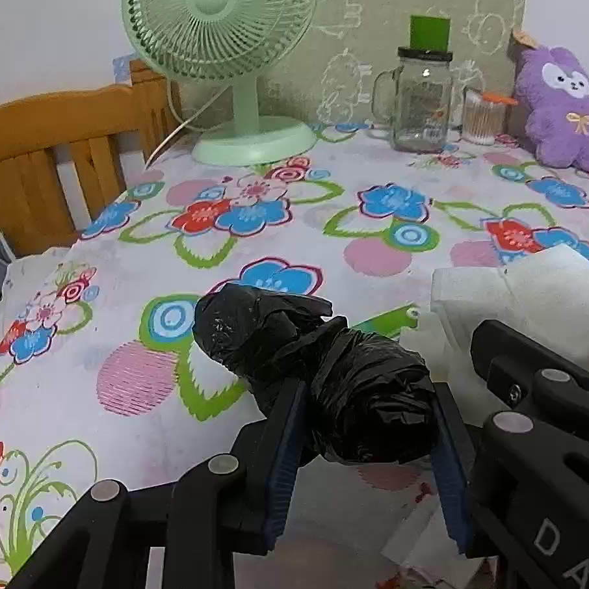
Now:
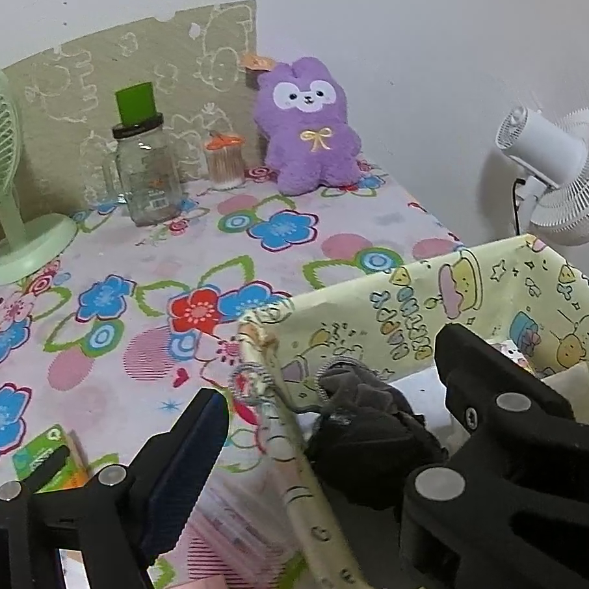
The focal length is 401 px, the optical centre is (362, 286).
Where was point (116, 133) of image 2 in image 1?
[404, 52]
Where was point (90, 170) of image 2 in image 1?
[332, 86]
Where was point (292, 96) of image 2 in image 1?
[559, 78]
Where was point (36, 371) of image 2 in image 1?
[321, 252]
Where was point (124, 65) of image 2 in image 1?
out of view
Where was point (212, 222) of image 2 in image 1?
[484, 166]
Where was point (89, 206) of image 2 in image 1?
[321, 121]
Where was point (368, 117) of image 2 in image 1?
out of view
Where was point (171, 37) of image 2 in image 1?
out of view
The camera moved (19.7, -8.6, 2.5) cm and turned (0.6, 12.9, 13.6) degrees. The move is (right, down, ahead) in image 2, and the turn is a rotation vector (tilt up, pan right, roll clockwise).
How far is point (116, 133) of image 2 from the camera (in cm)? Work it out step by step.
Match in image 1: (404, 52)
Lens distortion: too large to triangulate
Depth by eye ≈ 40.5 cm
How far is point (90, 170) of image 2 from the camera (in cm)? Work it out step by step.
Match in image 1: (332, 86)
Lens distortion: too large to triangulate
Depth by eye ≈ 52.0 cm
